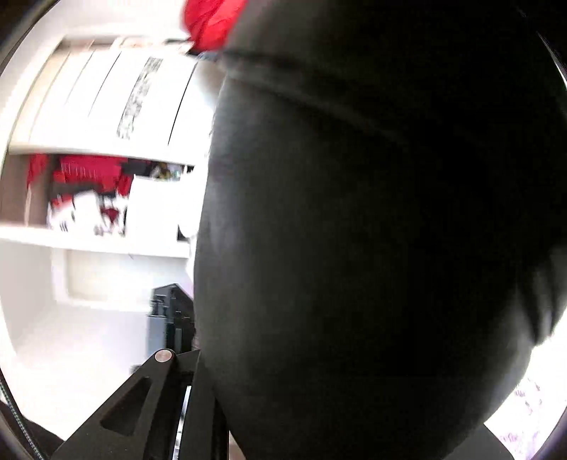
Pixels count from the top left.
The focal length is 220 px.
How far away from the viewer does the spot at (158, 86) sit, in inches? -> Somewhere near 51.3 in.
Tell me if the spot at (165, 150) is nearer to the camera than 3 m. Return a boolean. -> true
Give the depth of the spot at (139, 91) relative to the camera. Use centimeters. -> Close to 122.5 cm.
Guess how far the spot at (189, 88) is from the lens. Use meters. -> The camera is 1.441 m from the spot at (189, 88).
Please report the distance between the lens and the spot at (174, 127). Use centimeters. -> Roughly 146.2 cm from the viewpoint.
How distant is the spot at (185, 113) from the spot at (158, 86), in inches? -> About 16.0 in.
